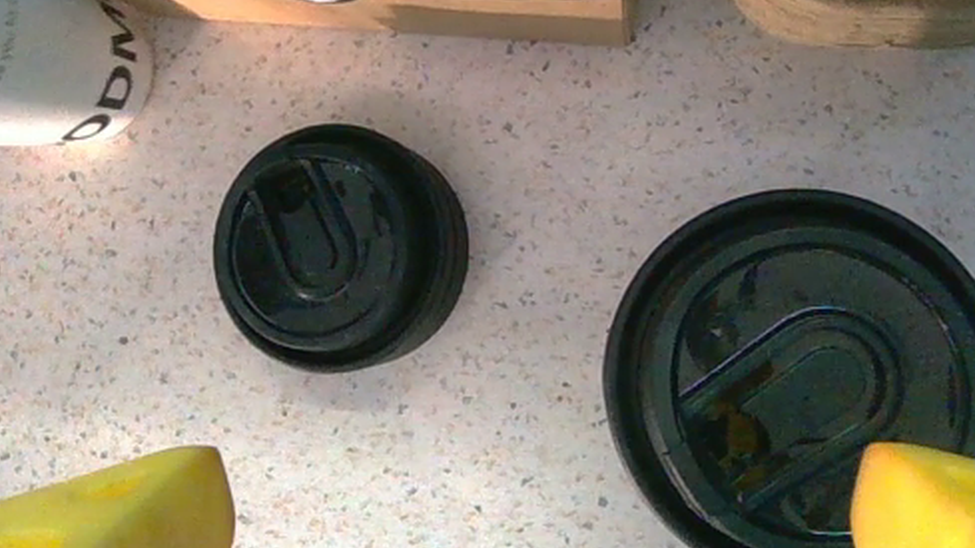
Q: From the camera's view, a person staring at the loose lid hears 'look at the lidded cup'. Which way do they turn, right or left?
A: right
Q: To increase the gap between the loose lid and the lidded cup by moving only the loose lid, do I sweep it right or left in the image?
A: left
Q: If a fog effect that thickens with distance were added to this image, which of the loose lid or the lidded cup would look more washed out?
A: the loose lid
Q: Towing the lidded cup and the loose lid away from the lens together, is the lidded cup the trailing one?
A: yes
